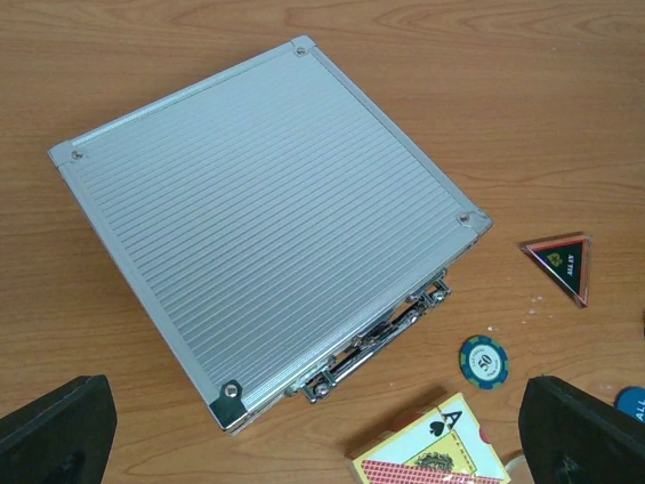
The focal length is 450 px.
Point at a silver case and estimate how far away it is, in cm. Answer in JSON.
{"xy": [268, 215], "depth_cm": 26.9}
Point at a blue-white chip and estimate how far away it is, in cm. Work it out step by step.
Location: (484, 360)
Edge pixels: (484, 336), (484, 388)
Size in the image = 388 - 336 = 52 px
Actual size: about 3.9 cm
Distance from the camera = focal length * actual size / size in the image = 450 * 3.9 / 52 = 33.8 cm
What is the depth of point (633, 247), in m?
0.403
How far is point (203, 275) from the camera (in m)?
0.249
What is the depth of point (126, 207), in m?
0.263
